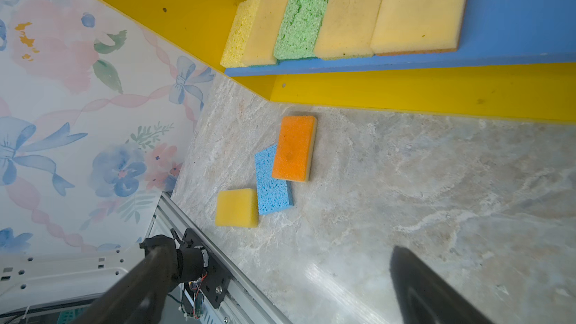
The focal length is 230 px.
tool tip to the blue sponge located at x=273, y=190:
362 millimetres.
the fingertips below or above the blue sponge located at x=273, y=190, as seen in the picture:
Below.
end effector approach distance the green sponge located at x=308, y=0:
291 millimetres.
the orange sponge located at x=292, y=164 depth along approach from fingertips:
287 millimetres.
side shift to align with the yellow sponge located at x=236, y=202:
88 millimetres to the left.
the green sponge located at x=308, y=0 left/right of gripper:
Right.
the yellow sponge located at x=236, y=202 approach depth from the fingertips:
314 millimetres.
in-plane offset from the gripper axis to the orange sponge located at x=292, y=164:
25 millimetres to the right, 159 millimetres down.
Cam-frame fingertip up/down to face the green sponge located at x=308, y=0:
Up.
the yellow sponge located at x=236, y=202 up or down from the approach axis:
Down.
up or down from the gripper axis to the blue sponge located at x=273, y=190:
Down.
